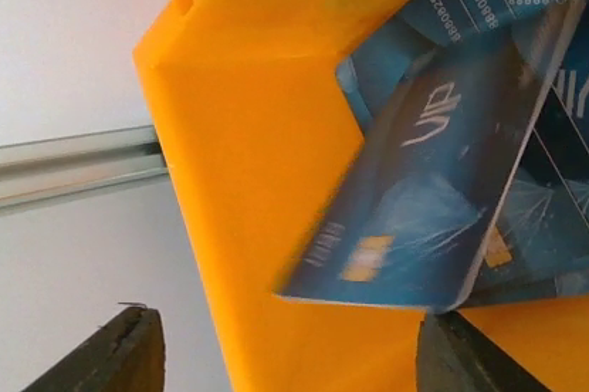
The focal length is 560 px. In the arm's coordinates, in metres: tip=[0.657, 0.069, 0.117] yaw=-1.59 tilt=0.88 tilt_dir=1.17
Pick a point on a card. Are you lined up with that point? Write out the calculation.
Card: at (479, 112)
Going straight down, the gripper lands at: (519, 235)
Error right in the picture ≈ 0.001 m
Error up in the picture ≈ 0.035 m
Picture right, in the arm's axes = (cos(yaw), sin(yaw)) = (cos(-1.59), sin(-1.59)) = (-0.019, -1.000)
Picture up, in the arm's axes = (-sin(yaw), cos(yaw)) = (1.000, -0.019)
Move = error right * picture right + error up * picture up = 0.001 * (-0.019, -1.000) + 0.035 * (1.000, -0.019) = (0.035, -0.002) m
Goal = tip + move = (0.657, 0.069) + (0.035, -0.002) = (0.692, 0.067) m
Length of the move = sqrt(0.035^2 + (-0.002)^2) = 0.035 m
Lined up (within 0.02 m)? 0.035 >= 0.02, so no
